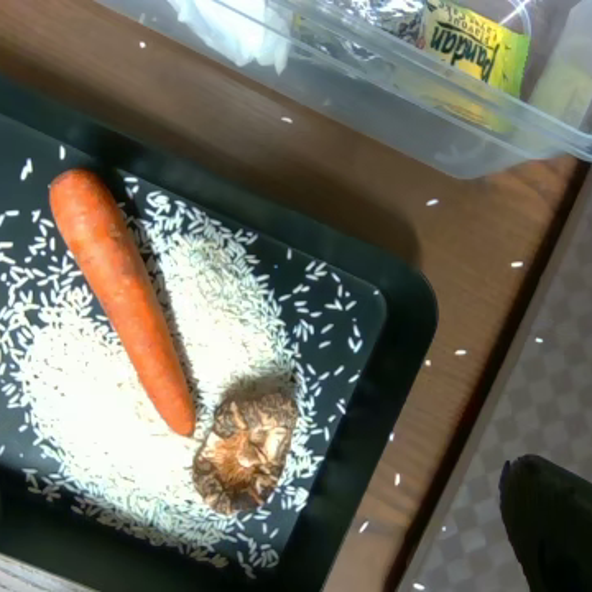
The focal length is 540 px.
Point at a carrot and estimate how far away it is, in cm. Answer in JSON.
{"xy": [89, 219], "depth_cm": 23.9}
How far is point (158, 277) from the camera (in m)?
0.27
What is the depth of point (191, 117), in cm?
27.3
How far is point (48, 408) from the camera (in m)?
0.26
